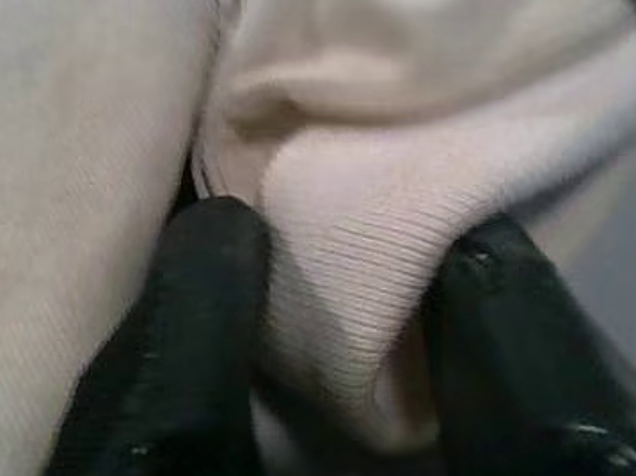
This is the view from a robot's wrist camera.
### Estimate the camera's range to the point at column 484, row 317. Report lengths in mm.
71 mm

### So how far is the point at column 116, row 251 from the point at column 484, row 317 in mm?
45 mm

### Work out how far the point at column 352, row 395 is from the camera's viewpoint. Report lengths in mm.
86 mm

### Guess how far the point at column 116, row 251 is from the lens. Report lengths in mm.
88 mm

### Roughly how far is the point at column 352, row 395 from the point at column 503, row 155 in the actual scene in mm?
35 mm

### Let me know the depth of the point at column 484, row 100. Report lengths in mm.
101 mm

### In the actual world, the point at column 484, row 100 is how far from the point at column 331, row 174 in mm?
25 mm

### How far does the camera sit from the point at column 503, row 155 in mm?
92 mm

